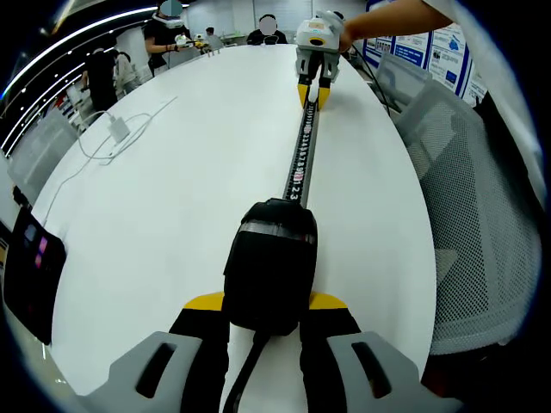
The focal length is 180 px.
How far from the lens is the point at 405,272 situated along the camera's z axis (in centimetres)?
15.2

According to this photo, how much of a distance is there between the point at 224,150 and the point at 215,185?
6.9cm

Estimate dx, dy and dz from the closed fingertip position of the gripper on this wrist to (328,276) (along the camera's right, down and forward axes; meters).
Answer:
(0.052, 0.006, 0.043)

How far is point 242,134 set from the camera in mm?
278

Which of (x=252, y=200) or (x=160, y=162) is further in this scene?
(x=160, y=162)

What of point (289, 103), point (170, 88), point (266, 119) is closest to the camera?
point (266, 119)

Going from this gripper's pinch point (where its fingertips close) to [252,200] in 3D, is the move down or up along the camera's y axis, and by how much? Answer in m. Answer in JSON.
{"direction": "up", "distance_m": 0.068}

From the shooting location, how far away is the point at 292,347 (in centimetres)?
12.0

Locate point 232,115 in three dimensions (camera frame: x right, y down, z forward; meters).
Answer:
(-0.075, -0.182, 0.318)

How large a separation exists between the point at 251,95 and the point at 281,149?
0.743 ft

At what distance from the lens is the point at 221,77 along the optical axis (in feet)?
1.656

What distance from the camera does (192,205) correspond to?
206mm

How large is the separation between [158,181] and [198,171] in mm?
66

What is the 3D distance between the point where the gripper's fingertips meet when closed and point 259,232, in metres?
0.061

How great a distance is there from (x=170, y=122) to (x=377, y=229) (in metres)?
0.436

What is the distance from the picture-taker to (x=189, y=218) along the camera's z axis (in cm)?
19.6

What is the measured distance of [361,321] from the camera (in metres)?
0.132

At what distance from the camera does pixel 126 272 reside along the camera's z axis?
158 millimetres

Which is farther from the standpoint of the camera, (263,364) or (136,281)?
(136,281)

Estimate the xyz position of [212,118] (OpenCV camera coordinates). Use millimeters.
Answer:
(-116, -181, 319)

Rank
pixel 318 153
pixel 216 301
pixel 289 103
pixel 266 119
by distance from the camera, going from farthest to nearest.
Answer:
pixel 289 103 > pixel 266 119 > pixel 318 153 > pixel 216 301

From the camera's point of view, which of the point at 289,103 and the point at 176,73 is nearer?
the point at 289,103

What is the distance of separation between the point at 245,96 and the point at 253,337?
45.0 centimetres

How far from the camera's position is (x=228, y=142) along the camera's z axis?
26.8 centimetres

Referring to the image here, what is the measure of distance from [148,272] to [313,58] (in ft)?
1.422

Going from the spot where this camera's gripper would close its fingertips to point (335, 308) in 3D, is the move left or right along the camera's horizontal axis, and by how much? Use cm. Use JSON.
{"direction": "right", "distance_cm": 3.2}

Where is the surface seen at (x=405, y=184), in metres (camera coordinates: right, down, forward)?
(0.202, -0.037, 0.215)
